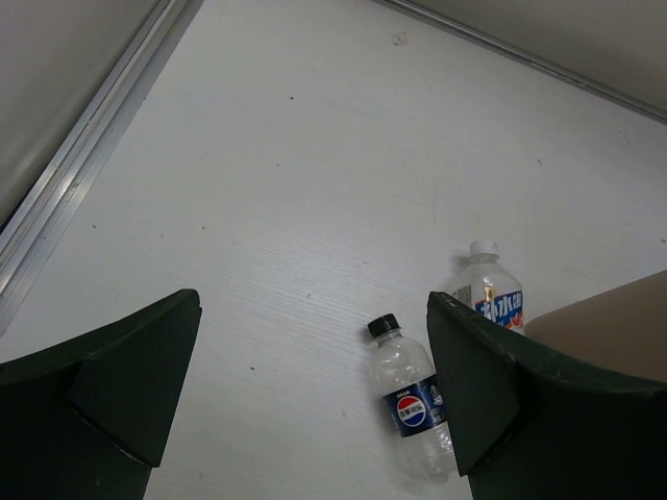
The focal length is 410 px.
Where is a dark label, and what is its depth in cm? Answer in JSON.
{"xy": [415, 406], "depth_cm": 37.0}
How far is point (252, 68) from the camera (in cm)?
52.2
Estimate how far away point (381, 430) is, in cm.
40.9
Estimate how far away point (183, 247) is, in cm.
43.0
